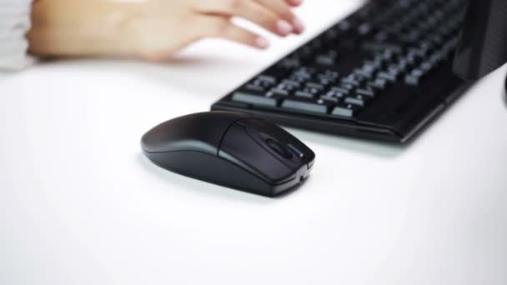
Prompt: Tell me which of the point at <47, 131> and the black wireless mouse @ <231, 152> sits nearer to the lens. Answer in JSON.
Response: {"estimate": "black wireless mouse @ <231, 152>"}

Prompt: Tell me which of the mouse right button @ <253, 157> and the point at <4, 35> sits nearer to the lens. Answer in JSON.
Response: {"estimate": "mouse right button @ <253, 157>"}

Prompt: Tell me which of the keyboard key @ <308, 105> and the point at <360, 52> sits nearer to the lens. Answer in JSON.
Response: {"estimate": "keyboard key @ <308, 105>"}

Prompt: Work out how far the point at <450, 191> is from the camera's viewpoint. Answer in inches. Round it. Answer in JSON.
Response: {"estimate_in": 23}

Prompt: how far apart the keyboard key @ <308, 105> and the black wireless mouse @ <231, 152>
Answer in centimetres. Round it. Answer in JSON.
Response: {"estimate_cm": 9}

